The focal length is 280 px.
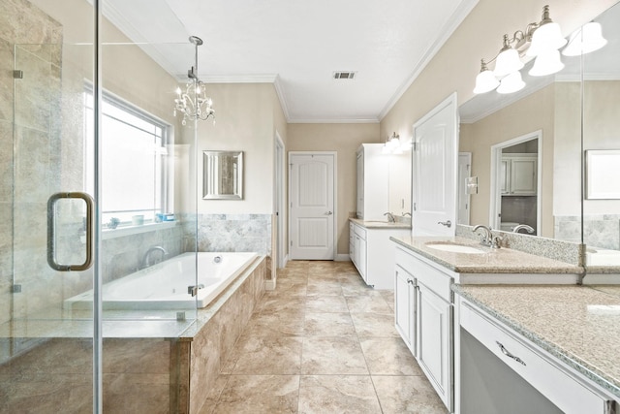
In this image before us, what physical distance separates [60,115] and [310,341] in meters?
2.13

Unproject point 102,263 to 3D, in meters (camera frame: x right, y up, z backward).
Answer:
(-0.90, -0.24, -1.22)

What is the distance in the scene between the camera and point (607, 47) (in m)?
1.16

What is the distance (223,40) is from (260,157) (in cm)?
131

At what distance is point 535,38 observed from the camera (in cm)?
142

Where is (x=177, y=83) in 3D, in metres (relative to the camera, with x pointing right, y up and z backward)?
(-0.91, 0.85, -1.95)

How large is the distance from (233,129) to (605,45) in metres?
3.27

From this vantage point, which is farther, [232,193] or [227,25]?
[232,193]

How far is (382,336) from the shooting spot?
2.37 m

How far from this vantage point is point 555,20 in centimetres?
146

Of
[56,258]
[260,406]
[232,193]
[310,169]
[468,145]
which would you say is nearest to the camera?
[56,258]

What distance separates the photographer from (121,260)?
4.49 feet

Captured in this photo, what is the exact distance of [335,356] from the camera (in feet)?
6.82

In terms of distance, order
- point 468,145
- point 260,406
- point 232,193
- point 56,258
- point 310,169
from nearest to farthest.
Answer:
point 56,258
point 260,406
point 468,145
point 232,193
point 310,169

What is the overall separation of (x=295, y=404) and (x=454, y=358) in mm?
899

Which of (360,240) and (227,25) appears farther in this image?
(360,240)

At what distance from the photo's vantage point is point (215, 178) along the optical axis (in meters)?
3.56

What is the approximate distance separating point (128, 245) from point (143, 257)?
134 millimetres

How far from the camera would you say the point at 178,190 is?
183 cm

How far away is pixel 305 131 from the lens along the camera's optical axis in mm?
5293

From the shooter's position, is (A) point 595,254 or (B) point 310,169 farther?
(B) point 310,169

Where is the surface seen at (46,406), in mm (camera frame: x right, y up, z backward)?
(-1083, -819, -1161)

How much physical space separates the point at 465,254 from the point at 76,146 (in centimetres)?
199
